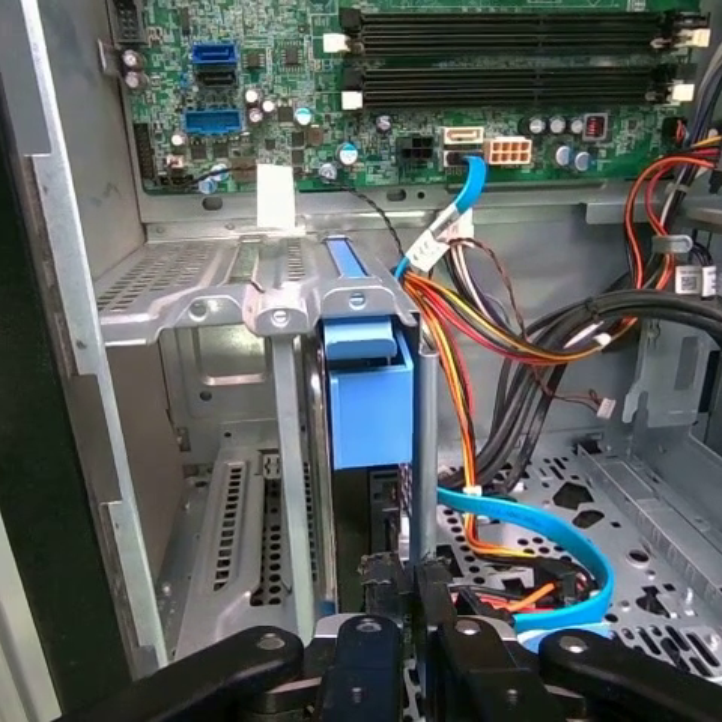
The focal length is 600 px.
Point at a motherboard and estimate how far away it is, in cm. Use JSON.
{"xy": [363, 94], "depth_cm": 25.1}
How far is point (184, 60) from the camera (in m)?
0.246
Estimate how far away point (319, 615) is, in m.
0.184
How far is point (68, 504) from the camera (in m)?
0.133
